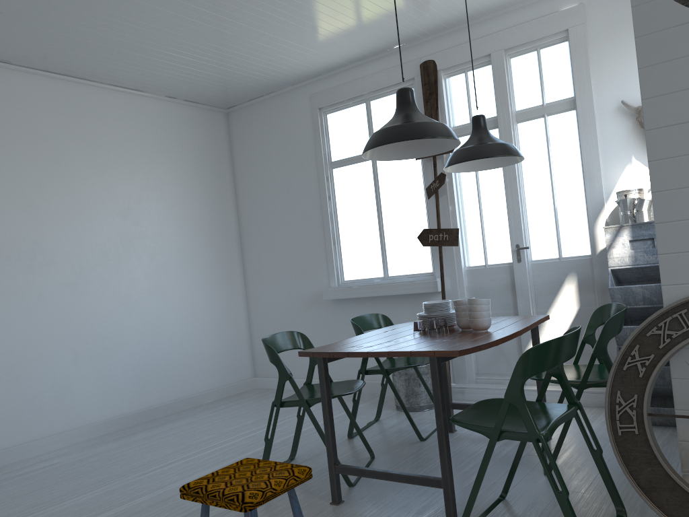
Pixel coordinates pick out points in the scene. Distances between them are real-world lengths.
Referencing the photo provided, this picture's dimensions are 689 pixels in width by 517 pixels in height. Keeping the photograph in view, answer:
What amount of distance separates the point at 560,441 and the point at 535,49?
3.60 m

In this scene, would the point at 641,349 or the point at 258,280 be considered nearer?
the point at 641,349

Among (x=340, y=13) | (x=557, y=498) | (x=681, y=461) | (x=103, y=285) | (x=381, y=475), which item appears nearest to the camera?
(x=557, y=498)

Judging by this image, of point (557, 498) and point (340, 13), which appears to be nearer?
point (557, 498)

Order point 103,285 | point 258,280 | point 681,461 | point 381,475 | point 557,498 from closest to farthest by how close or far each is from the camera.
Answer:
point 557,498
point 681,461
point 381,475
point 103,285
point 258,280

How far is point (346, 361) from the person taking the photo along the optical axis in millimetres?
6923

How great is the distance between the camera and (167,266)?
689 cm

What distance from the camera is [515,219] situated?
5.63m

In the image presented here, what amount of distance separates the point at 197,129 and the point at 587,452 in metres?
5.69

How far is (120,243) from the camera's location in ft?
21.1

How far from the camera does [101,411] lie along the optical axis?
609cm

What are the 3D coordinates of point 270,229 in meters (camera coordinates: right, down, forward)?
(-0.94, -0.51, 7.52)

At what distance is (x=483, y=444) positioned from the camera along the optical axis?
4.44 metres

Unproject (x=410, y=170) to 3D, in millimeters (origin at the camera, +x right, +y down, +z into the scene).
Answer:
(699, -1050, 6353)

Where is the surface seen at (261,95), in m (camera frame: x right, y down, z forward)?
(-1.03, -2.16, 7.43)

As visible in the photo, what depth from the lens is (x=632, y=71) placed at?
498 centimetres

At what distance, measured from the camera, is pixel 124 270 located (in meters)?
6.44

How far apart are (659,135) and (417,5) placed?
124 inches

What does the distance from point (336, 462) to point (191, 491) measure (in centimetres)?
129

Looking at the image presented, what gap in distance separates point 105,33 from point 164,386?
3.70 m

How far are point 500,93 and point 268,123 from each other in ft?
9.91

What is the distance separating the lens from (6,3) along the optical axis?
4.51m

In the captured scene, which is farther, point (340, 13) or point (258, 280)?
point (258, 280)
